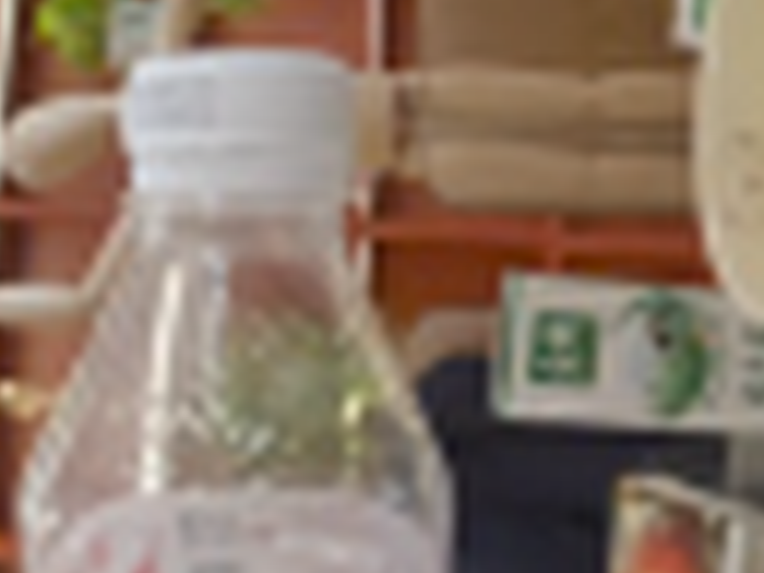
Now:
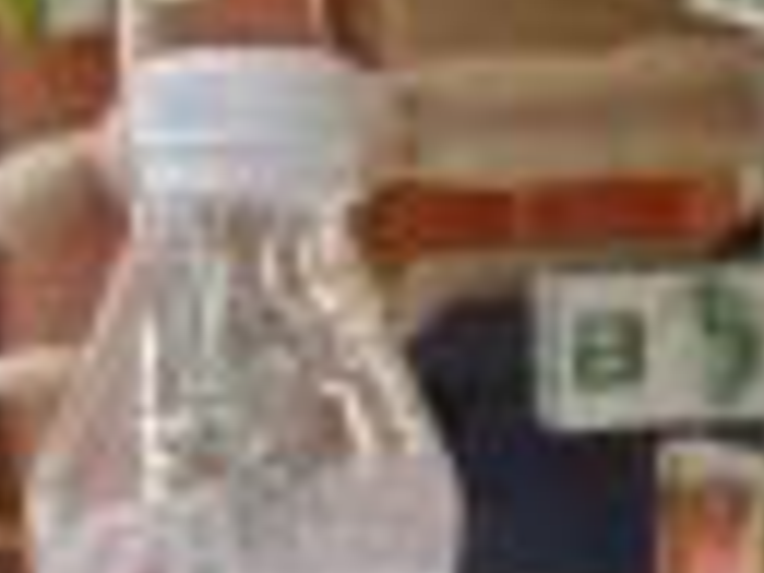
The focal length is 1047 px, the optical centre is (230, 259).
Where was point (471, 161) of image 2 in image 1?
[455, 166]
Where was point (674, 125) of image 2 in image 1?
[649, 149]
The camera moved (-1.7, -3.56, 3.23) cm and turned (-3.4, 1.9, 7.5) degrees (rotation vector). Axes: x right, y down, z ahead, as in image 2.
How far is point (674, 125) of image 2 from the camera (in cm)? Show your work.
Same point in image 1: (649, 149)
Lens distortion: too large to triangulate
Estimated depth ≈ 33.4 cm
